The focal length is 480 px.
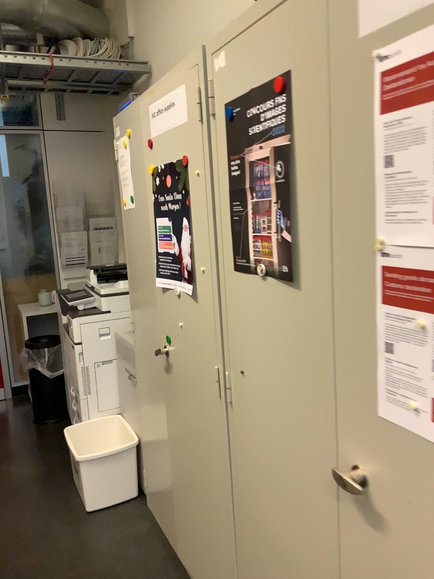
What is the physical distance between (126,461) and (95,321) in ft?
2.55

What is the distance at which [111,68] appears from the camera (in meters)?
2.96

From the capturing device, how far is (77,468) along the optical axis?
243 centimetres

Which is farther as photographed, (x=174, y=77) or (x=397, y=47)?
(x=174, y=77)

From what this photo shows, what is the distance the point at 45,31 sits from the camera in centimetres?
310

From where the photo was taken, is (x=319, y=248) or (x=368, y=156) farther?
(x=319, y=248)

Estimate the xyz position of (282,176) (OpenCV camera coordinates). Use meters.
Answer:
(0.14, -0.23, 1.02)

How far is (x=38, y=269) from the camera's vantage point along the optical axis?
415cm

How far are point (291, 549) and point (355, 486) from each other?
379mm

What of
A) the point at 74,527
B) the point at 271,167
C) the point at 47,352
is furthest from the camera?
the point at 47,352

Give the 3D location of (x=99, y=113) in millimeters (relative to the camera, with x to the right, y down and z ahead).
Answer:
(-1011, -1475, 4168)

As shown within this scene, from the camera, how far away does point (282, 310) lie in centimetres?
107

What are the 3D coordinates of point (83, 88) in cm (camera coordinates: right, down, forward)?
(-93, -137, 338)

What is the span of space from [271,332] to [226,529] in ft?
2.56

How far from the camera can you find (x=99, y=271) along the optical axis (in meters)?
2.88

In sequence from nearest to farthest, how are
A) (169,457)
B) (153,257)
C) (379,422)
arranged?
1. (379,422)
2. (153,257)
3. (169,457)

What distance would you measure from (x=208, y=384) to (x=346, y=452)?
2.11 ft

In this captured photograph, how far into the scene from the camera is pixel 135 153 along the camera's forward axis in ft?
6.35

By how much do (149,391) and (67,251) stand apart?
238 cm

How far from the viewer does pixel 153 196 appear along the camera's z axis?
170 centimetres

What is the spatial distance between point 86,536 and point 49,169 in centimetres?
282

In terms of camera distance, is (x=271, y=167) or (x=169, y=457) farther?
(x=169, y=457)

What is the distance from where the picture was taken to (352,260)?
0.84m
